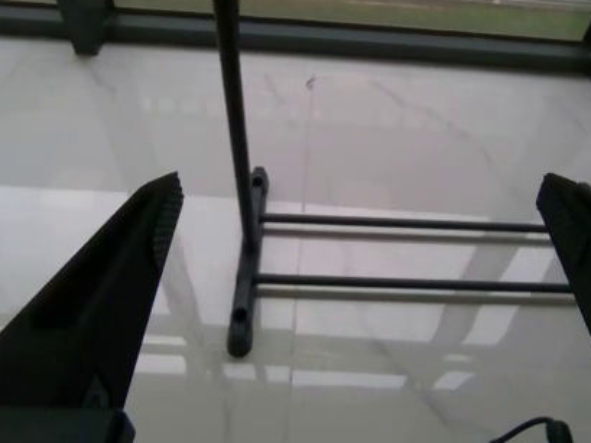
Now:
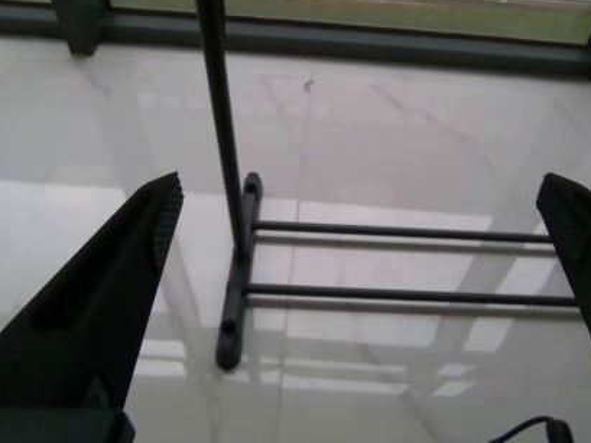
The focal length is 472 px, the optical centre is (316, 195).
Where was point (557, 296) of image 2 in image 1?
[559, 283]
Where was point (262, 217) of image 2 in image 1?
[269, 210]
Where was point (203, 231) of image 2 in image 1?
[211, 224]
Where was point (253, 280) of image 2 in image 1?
[262, 270]
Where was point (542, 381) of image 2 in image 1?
[545, 365]
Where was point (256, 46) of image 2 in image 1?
[257, 45]
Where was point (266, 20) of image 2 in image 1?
[268, 20]
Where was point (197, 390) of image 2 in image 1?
[210, 377]
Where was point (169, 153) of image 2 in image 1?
[173, 153]
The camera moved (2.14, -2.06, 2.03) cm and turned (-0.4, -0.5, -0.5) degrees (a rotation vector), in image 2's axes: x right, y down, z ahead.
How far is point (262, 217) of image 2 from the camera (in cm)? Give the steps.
Same point in image 1: (269, 210)
Lens distortion: small
With the camera's turn undone = (269, 210) rotated by (0.4, 0.5, 0.5) degrees = (273, 206)
Parallax in x = 273 − 262 = 11 px
Pixels from centre = 273 − 316 = -43 px
Depth = (focal length × move right − pixels from centre × move ahead) ÷ parallax = (472 × 2.14 − (-43) × 2.03) ÷ 11 = (1010.08 − (-87.29)) ÷ 11 = 1097.37 ÷ 11 = 99.8 cm
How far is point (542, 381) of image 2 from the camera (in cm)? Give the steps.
Same point in image 1: (545, 365)
Lens distortion: small
With the camera's turn undone = (545, 365) rotated by (0.4, 0.5, 0.5) degrees = (548, 364)
Parallax in y = 364 − 381 = -17 px
Pixels from centre = 364 − 195 = 169 px
Depth = (focal length × move down − pixels from centre × move ahead) ÷ parallax = (472 × (-2.06) − 169 × 2.03) ÷ (-17) = (-972.32 − 343.07) ÷ (-17) = -1315.39 ÷ (-17) = 77.4 cm
